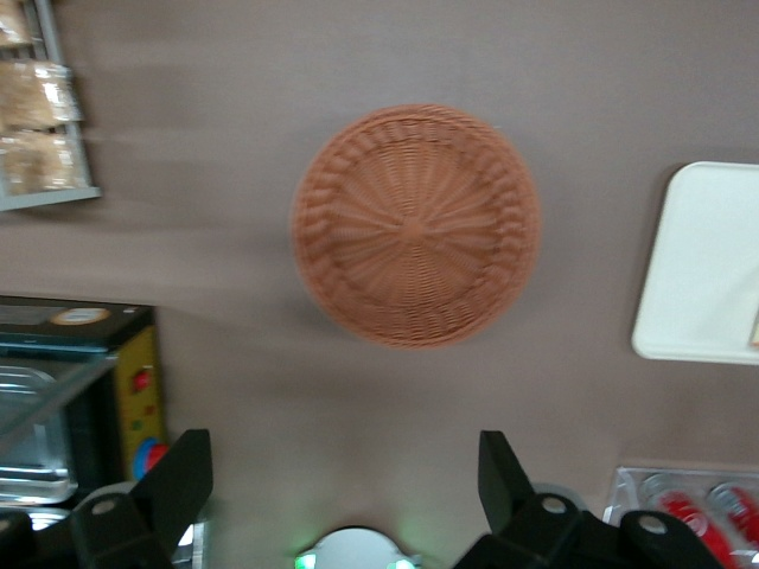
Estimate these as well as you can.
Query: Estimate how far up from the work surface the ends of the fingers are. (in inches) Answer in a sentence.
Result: The drop is 18.1 inches.
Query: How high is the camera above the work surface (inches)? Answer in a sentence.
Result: It's 23.7 inches up.
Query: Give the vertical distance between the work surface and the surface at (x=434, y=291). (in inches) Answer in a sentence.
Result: Its height is 0.6 inches.
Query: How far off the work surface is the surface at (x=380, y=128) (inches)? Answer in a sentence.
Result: It's 1.9 inches up.
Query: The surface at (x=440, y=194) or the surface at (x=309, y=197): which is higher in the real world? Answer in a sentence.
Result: The surface at (x=309, y=197) is higher.
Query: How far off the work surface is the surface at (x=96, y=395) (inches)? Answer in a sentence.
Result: Its height is 5.2 inches.
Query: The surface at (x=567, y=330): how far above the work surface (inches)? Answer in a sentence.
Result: It's 0.0 inches up.
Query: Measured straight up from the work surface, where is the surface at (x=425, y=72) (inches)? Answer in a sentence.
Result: Its height is 0.0 inches.
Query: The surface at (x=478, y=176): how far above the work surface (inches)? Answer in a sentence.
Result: It's 0.8 inches up.
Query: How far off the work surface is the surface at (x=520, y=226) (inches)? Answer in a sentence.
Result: It's 1.9 inches up.
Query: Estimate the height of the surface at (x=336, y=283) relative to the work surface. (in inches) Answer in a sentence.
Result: Its height is 1.2 inches.
